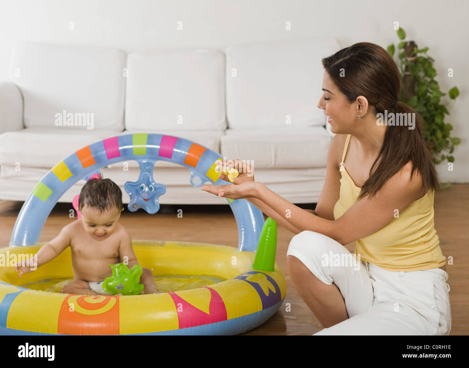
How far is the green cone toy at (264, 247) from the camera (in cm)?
175.8
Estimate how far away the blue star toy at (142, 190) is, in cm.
199.1
